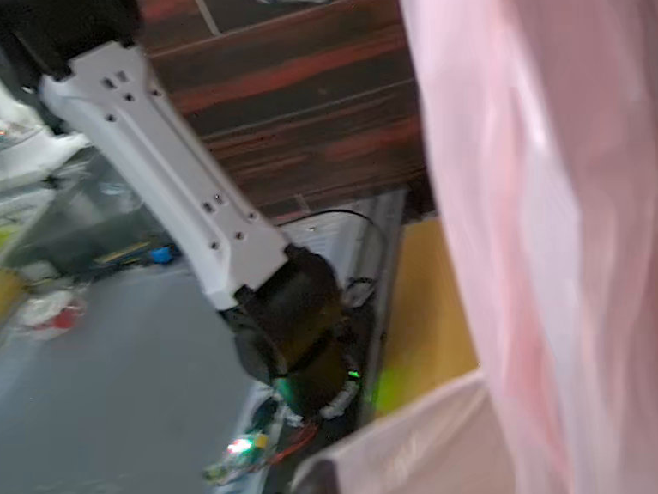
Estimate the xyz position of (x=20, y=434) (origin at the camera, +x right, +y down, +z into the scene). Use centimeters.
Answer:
(-30.0, 17.3, 76.5)

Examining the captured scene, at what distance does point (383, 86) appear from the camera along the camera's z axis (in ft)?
2.400

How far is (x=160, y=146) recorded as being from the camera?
457 millimetres

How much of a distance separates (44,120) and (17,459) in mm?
396

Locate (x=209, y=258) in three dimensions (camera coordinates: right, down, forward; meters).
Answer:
(-0.080, 0.005, 0.480)

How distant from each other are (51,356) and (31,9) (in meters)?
0.530

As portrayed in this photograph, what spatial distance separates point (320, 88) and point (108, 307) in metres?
0.388

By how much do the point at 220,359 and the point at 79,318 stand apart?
0.918 feet

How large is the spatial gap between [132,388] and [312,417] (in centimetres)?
25.6

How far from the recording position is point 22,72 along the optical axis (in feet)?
1.402

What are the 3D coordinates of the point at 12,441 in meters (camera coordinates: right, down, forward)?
(-0.304, 0.178, 0.760)

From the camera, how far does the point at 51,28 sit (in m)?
0.424

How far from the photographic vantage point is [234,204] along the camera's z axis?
0.483 metres

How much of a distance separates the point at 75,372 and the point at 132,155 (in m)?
0.427

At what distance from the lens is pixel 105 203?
1.012m

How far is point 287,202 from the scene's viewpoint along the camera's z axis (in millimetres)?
871

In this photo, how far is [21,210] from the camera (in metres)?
1.181

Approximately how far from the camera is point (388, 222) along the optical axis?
771mm
